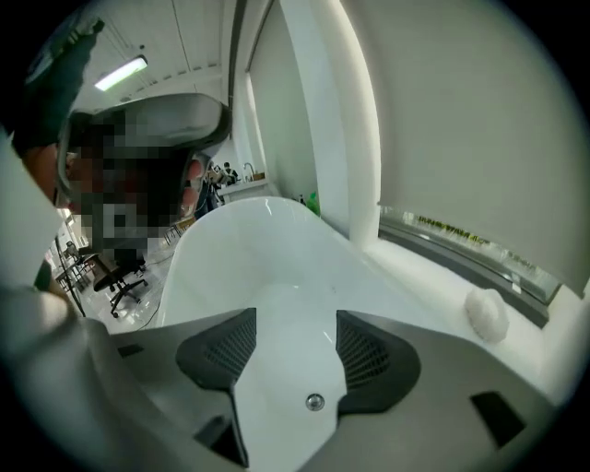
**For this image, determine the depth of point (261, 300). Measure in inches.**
Close to 28.8 in.

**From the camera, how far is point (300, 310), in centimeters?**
It's 67.6 cm away.

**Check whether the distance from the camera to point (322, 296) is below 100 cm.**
yes

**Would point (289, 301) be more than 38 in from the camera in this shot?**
no

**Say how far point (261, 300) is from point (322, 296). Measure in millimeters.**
Around 343 mm.

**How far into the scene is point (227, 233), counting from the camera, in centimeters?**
Its depth is about 72.9 cm.

